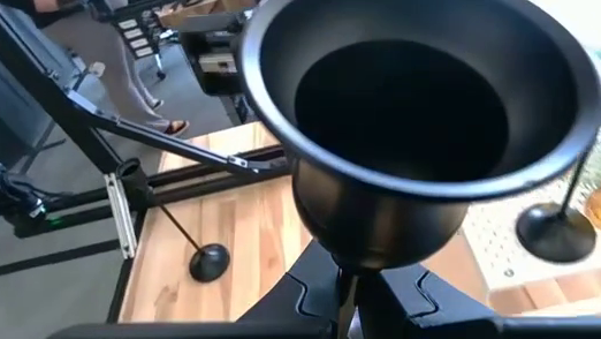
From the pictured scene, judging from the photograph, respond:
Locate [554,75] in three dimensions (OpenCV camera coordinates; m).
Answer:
(0.046, -0.017, 0.066)

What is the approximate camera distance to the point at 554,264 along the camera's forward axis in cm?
33.7

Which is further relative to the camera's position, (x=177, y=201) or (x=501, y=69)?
(x=177, y=201)

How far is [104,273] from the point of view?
1.74 meters

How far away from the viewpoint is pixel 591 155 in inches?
15.03

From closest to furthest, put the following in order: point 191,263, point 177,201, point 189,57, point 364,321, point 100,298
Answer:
point 364,321, point 189,57, point 191,263, point 177,201, point 100,298

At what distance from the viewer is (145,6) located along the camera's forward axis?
1555 mm

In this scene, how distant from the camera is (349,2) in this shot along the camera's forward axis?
0.08 metres

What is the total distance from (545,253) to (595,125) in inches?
13.88

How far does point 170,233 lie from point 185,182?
11.2 centimetres

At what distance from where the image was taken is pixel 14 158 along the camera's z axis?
255.6 centimetres

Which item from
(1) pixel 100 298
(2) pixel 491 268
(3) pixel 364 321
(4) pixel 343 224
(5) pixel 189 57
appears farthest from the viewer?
(1) pixel 100 298

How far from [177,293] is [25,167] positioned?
2570 mm

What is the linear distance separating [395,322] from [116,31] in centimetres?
190.7

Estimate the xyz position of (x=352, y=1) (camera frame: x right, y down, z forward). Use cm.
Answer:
(1.1, -3.5, 7.8)

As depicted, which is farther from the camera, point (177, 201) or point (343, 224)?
point (177, 201)

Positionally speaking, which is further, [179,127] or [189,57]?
[179,127]

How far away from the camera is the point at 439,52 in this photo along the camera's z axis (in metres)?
0.08

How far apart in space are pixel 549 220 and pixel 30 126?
3.23 m

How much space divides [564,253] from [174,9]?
156.2 centimetres

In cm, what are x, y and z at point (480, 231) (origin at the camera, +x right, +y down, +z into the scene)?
(18.8, 6.4, 38.0)

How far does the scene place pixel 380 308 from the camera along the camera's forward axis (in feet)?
0.24

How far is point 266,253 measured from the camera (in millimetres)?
600
